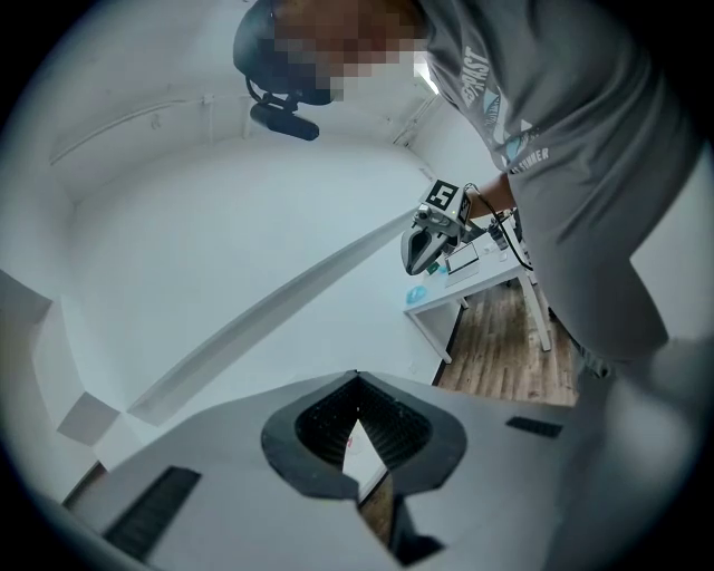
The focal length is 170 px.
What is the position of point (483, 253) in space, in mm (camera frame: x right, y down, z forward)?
(950, -251, 1092)

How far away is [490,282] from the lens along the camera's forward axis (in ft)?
2.79

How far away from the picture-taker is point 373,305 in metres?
1.27

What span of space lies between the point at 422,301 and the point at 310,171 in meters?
1.47

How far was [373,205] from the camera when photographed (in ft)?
4.93

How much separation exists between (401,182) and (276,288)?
212.6 centimetres

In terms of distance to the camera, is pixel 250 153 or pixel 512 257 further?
pixel 250 153

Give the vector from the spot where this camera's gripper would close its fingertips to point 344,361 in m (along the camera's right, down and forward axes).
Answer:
(-0.097, 0.427, 0.910)

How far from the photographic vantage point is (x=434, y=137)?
2601 mm

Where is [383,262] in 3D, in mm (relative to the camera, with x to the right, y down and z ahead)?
(224, -216, 1480)

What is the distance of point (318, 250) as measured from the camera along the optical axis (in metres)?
1.03

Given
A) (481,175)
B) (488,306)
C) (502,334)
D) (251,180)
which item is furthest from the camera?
(481,175)

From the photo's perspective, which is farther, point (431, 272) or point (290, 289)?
point (431, 272)

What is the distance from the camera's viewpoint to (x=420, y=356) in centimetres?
131.3

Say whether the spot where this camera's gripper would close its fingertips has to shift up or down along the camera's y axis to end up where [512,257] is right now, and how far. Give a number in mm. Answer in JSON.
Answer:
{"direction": "up", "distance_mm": 229}

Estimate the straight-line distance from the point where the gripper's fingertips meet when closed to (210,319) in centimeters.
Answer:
85.7

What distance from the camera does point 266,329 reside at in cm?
87.5

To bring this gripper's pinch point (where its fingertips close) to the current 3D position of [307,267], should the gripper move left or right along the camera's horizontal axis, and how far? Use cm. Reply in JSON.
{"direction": "left", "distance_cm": 30.4}

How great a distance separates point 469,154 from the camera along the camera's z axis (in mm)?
2412

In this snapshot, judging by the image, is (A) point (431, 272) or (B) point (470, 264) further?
(A) point (431, 272)

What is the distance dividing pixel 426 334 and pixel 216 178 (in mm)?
2040

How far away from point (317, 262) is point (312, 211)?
0.42 m

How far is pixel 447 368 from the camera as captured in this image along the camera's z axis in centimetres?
135.6

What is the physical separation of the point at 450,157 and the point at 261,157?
3495 millimetres

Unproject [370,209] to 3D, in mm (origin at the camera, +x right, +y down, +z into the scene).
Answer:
(118, -717, 1465)

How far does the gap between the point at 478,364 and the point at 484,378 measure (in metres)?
0.16

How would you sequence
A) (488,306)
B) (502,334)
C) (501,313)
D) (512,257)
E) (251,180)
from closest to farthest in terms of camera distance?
(512,257), (251,180), (502,334), (501,313), (488,306)
